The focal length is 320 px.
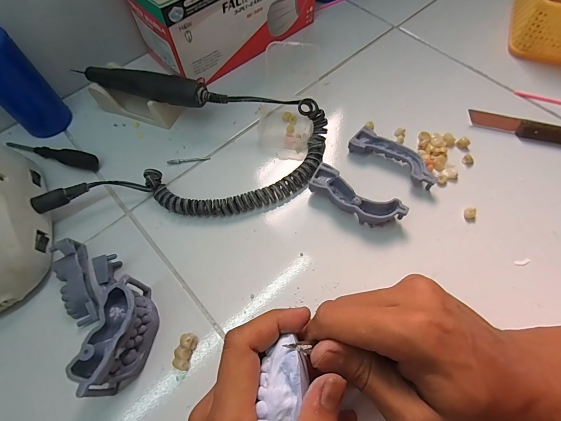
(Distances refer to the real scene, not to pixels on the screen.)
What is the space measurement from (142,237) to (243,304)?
0.12m

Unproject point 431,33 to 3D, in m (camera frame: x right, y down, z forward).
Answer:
(0.285, -0.333, 0.613)

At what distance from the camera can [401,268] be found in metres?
0.28

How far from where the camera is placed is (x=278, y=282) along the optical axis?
0.28 metres

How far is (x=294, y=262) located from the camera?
28.7 centimetres

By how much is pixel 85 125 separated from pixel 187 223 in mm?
180

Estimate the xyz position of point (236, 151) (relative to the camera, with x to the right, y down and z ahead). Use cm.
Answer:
(-4.7, -6.2, 34.4)

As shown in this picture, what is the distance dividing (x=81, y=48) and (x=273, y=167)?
293mm

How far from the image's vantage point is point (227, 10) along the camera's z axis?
33.6 cm

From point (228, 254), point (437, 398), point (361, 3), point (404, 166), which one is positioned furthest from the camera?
point (361, 3)

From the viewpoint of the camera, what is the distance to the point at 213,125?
0.36 meters

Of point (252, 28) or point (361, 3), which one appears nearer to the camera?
point (252, 28)

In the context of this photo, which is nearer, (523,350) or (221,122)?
(523,350)

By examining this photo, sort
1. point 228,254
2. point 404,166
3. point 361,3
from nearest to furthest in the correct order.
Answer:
point 228,254 → point 404,166 → point 361,3

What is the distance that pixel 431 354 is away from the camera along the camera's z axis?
0.16 m

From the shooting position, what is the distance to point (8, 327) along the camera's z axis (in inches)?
10.52

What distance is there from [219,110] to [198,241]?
16.0cm

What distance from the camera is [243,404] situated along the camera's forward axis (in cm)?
16.7

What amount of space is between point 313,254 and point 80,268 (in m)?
0.20

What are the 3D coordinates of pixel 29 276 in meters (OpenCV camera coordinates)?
(-0.205, 0.054, 0.265)

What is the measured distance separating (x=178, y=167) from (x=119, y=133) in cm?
8.7

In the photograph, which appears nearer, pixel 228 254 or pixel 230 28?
pixel 228 254

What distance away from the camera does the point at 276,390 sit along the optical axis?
0.580ft
